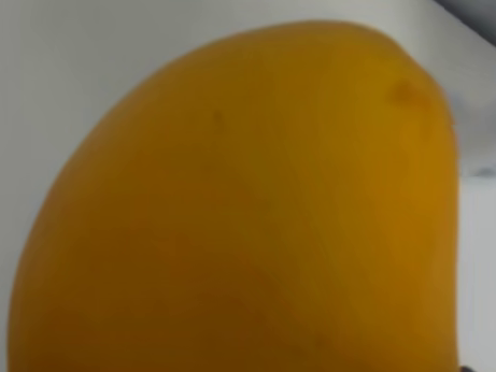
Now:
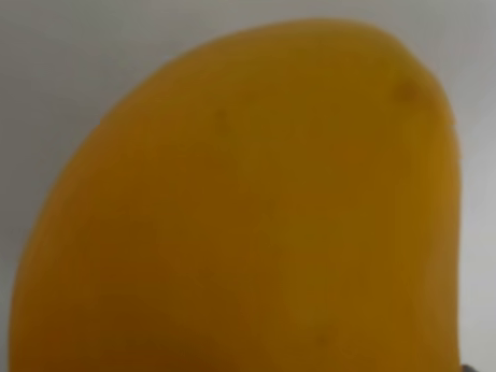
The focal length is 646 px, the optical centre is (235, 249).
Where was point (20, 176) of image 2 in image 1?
[16, 218]
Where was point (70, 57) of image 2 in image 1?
[33, 170]
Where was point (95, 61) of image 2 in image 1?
[43, 171]
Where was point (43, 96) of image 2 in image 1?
[24, 186]
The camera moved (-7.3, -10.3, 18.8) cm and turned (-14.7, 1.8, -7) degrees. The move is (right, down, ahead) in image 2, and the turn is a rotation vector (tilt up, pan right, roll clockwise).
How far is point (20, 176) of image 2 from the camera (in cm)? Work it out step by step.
Same point in image 1: (16, 218)
Lens distortion: small
With the camera's turn undone = (16, 218) rotated by (14.7, -1.8, 7) degrees = (-3, 15)
Disparity in y = 15 - 176 = -161 px
Pixels from centre = 15 - 249 = -234 px
Depth = (focal length * move down - pixels from centre * move ahead) / disparity = (646 * (-10.3) - (-234) * 18.8) / (-161) = (-6653.8 - (-4399.2)) / (-161) = -2254.6 / (-161) = 14.0 cm
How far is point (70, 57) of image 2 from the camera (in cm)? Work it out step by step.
Same point in image 1: (33, 170)
Lens distortion: small
With the camera's turn undone = (33, 170) rotated by (14.7, -1.8, 7) degrees = (17, -38)
Disparity in y = -38 - 57 = -95 px
Pixels from centre = -38 - 249 = -287 px
Depth = (focal length * move down - pixels from centre * move ahead) / disparity = (646 * (-10.3) - (-287) * 18.8) / (-95) = (-6653.8 - (-5395.6)) / (-95) = -1258.2 / (-95) = 13.2 cm
